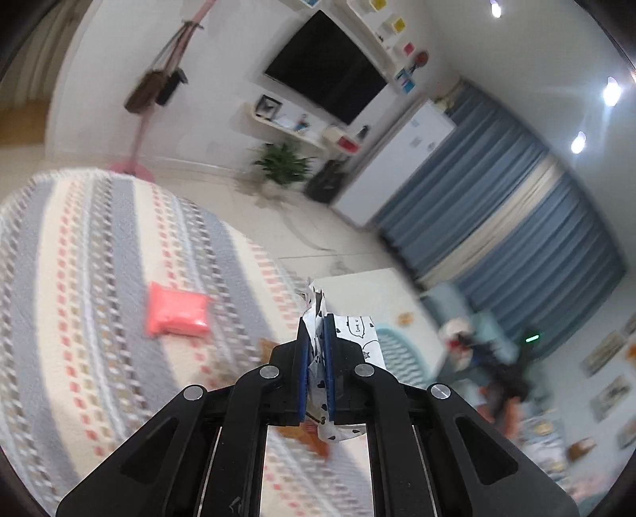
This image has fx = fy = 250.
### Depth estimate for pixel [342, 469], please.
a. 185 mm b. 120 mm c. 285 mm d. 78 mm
a.

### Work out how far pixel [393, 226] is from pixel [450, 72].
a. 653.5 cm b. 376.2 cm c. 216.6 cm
c.

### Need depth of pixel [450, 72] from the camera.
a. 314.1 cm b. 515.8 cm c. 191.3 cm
c.

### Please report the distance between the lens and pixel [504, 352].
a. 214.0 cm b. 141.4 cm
b.

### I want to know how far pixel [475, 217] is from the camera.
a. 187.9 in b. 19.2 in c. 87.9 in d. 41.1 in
c.

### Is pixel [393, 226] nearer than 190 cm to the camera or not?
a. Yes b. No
b.

